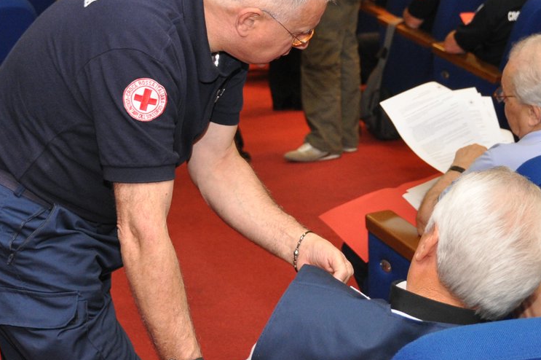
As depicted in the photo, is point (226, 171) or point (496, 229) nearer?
point (496, 229)

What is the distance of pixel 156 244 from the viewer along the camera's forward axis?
1728 millimetres

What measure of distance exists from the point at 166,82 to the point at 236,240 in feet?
7.60

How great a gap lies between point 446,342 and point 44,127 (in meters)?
0.85

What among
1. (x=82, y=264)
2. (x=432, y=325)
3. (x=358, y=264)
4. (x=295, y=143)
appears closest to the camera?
(x=432, y=325)

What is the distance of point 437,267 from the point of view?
1.54m

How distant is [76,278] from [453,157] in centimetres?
125

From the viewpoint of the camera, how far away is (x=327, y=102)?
4.64 meters

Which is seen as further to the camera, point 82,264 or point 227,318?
point 227,318

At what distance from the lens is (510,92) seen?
2.61m

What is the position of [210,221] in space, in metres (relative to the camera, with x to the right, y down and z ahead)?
(-0.24, 0.16, 4.17)

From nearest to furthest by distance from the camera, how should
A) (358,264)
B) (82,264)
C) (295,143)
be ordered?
(82,264) < (358,264) < (295,143)

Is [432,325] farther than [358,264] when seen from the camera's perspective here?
No

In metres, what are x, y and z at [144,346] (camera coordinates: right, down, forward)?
(-0.38, 0.50, 3.21)

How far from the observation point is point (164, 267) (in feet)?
5.71

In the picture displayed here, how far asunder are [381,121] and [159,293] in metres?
3.35

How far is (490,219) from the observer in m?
1.51

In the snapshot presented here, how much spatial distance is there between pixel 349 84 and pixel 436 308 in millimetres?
3349

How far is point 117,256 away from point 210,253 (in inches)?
74.4

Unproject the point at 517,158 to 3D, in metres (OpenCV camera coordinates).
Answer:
(0.57, -0.05, 2.44)

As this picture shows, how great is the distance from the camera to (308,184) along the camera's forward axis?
14.7 feet

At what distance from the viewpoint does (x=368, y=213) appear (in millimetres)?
2557

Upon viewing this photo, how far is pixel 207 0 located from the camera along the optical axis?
5.87ft
